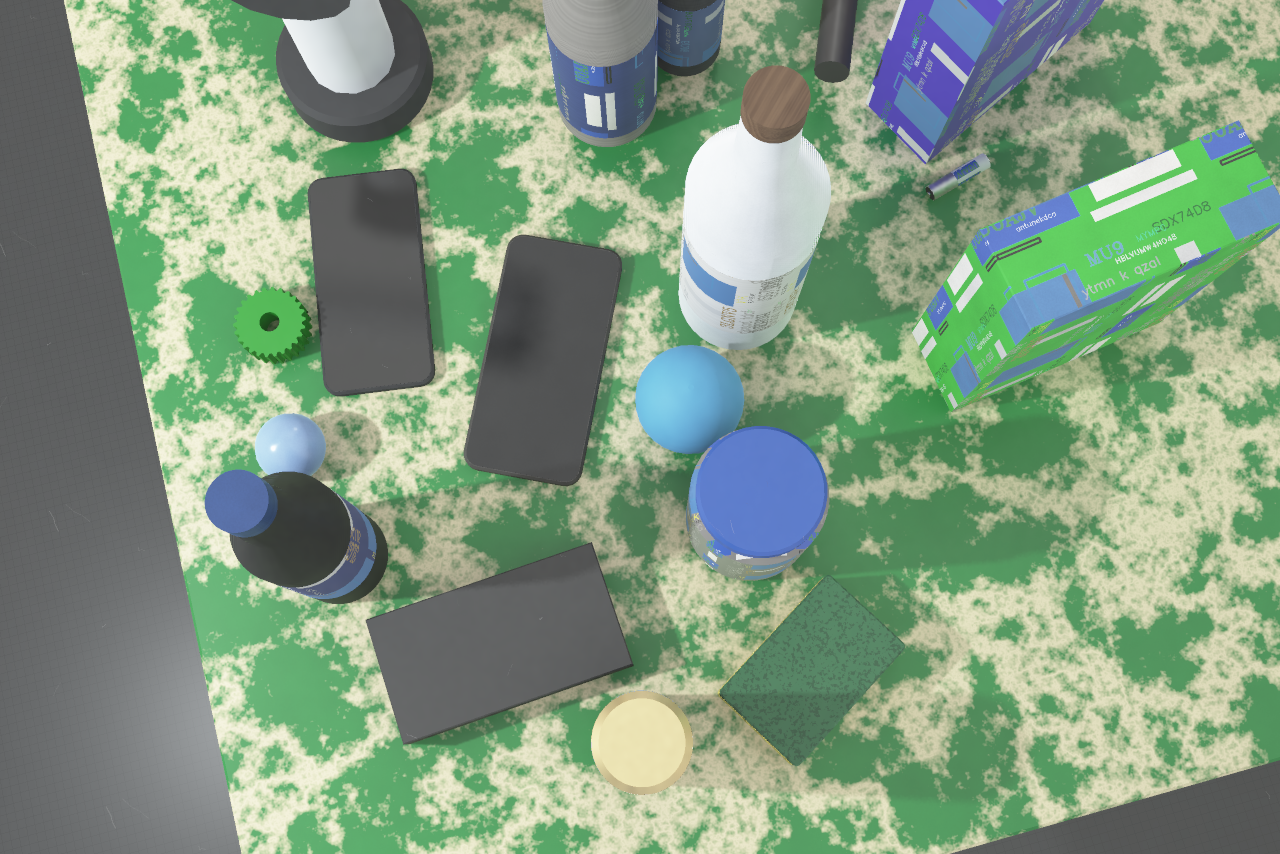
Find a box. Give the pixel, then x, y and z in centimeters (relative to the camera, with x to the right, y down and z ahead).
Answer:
(498,643), at (-8.5, 12.9, 87.0)

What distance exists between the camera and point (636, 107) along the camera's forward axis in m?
0.913

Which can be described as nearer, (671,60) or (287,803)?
(287,803)

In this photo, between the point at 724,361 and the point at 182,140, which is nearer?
the point at 724,361

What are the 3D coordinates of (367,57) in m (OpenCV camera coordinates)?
(-0.168, -0.228, 0.897)

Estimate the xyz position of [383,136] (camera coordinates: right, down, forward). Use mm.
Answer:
(-168, -191, 956)

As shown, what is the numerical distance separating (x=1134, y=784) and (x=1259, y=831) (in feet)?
3.248

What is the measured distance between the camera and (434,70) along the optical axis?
0.971 m

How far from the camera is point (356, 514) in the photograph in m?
0.828

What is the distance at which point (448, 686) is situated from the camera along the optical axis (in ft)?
2.839

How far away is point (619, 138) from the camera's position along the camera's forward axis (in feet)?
3.111

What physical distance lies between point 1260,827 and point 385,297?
1.322m

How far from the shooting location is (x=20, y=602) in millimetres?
1790

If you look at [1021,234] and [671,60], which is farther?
[671,60]

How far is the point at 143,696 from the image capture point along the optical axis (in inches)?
69.54

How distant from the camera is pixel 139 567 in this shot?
5.897ft

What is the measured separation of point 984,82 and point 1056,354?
0.554 feet

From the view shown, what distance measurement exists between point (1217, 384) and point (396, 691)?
54.7 cm
